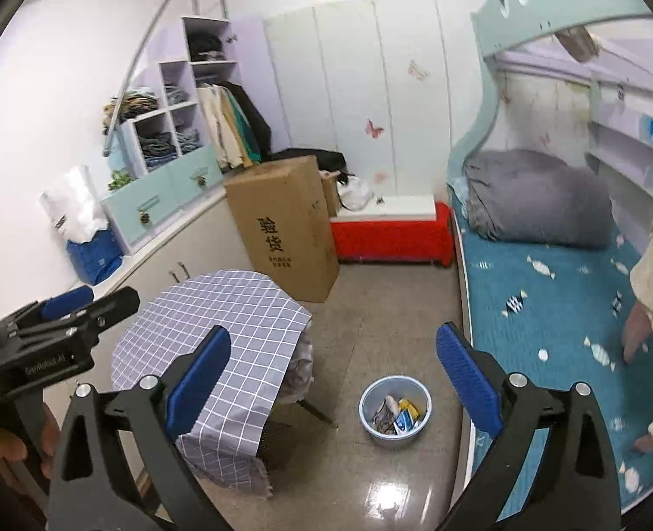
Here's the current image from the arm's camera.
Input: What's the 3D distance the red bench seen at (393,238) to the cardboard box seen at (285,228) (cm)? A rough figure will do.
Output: About 69 cm.
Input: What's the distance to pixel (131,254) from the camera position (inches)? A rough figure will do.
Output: 39 in.
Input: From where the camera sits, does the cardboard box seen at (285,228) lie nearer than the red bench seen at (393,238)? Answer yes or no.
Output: Yes.
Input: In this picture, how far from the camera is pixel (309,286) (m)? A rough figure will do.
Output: Roughly 1.63 m from the viewpoint.
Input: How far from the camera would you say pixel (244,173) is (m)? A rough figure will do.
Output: It's about 1.44 m away.
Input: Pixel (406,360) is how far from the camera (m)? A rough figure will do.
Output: It's 1.21 m away.
